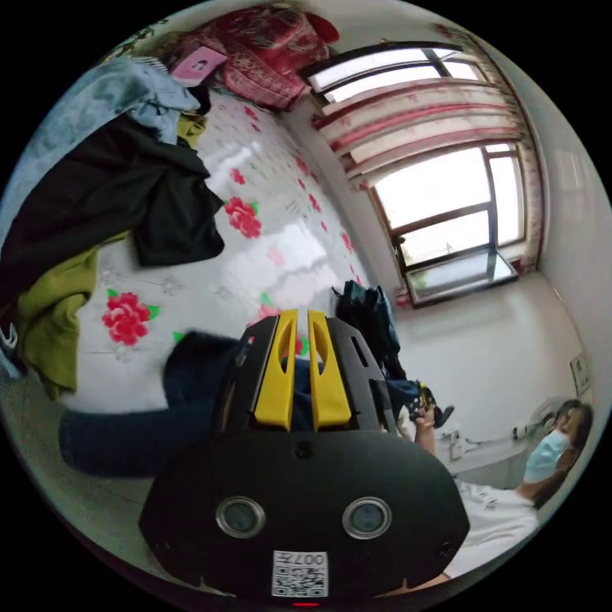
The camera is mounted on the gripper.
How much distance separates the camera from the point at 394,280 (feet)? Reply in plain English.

The point at 394,280 is at a depth of 6.1 ft.

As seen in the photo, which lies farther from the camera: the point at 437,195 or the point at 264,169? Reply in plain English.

Given the point at 437,195 and the point at 264,169, the farther one from the lens is the point at 437,195.

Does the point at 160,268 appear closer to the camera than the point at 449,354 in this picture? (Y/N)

Y.

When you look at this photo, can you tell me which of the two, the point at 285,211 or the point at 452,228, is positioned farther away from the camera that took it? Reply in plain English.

Ranking the point at 285,211 and the point at 452,228 by depth, the farther comes out as the point at 452,228.

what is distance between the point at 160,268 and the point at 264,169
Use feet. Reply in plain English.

Taking depth into account, the point at 160,268 and the point at 264,169 are 2.1 ft apart.

